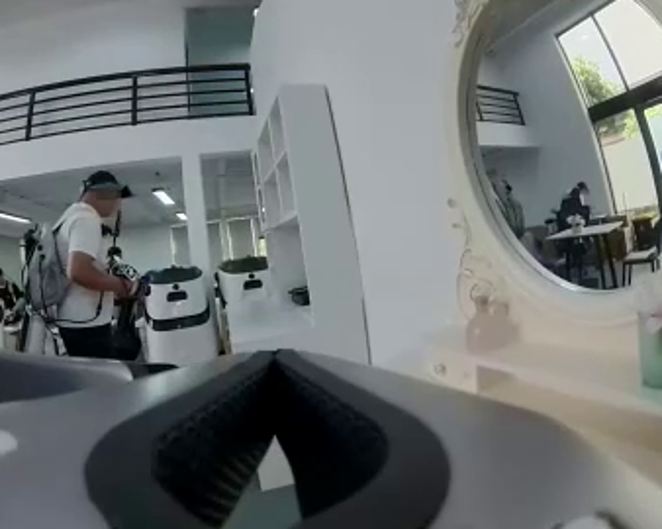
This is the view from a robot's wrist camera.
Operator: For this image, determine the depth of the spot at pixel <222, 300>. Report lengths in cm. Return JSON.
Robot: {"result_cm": 257.2}
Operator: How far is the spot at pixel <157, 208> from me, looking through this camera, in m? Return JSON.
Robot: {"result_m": 4.655}
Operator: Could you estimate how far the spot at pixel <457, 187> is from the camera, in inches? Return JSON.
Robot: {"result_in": 26.0}
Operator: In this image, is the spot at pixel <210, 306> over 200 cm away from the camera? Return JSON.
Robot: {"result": true}
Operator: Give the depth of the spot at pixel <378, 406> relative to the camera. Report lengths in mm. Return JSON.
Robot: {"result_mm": 77}
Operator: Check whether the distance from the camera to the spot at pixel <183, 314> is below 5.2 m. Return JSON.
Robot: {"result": true}
